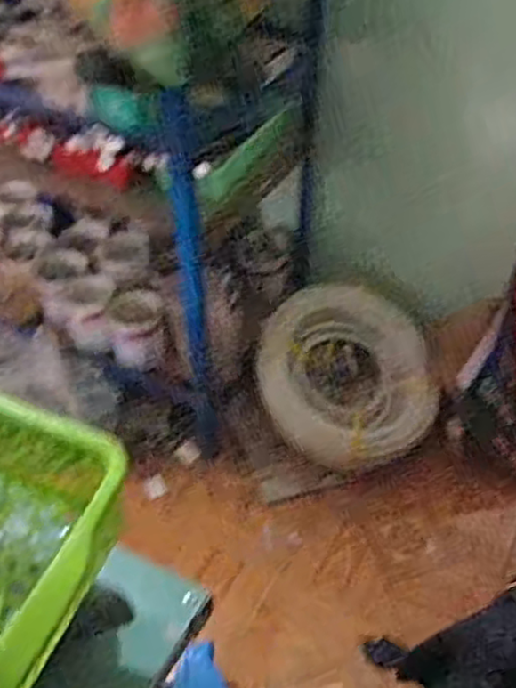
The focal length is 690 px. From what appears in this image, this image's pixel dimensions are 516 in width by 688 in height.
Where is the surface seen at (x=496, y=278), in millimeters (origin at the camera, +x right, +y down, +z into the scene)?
(509, -137, 1456)

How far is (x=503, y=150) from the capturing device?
135.0 centimetres

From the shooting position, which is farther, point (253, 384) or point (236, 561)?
point (253, 384)

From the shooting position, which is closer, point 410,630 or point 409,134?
point 410,630

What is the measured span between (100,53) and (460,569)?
1.08 metres

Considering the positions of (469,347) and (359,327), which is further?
(359,327)

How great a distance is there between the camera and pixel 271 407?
1485 mm

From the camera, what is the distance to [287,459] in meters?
1.49

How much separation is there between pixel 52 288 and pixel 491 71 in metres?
0.99

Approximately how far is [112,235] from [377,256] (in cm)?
62.7

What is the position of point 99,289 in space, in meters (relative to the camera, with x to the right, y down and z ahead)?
(-0.334, -0.109, 1.512)

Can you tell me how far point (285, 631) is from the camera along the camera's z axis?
1.20 meters

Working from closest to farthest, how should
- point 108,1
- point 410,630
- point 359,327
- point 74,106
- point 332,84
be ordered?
point 108,1 → point 74,106 → point 410,630 → point 332,84 → point 359,327

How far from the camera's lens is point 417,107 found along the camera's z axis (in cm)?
138.3

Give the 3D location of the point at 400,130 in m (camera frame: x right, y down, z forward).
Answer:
(0.287, -0.418, 1.414)

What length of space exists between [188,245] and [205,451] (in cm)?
50.2

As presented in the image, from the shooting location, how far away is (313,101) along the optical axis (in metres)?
1.44

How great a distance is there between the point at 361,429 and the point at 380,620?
1.283 feet

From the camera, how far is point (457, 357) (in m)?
1.42

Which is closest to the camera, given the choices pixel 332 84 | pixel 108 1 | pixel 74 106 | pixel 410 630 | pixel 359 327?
pixel 108 1

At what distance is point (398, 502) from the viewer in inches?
55.11

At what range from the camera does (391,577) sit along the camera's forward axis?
127.5 centimetres

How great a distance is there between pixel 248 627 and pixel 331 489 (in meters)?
0.39
